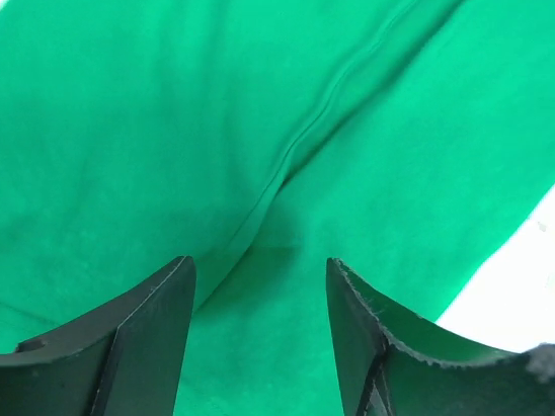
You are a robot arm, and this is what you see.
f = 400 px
Estimate the distance between the camera and the surface at (416, 7). Report lengths in centimetres. Leave out the unit.
Answer: 16.4
In three-dimensional space, how far apart are the surface at (367, 234) and the surface at (416, 7) (centimetres)? Leave out the unit.
Answer: 10.1
Give me the range from the camera to the surface at (414, 118). Report lengths in centimetres. Leave out the unit.
Answer: 17.6
What's the camera's distance to the surface at (367, 234) (centimetres)? Leave out the unit.
Answer: 18.6
The surface at (65, 51) or the surface at (382, 60), which one's closer?
Answer: surface at (65, 51)
Work out how far the surface at (169, 123) is from the camera's viewpoint. Report lengths in centimetres. Leave out the unit.
Answer: 14.9
How distant is the surface at (320, 98) from the surface at (414, 118) (centimetres)? Leave out the unit.
Answer: 4.6
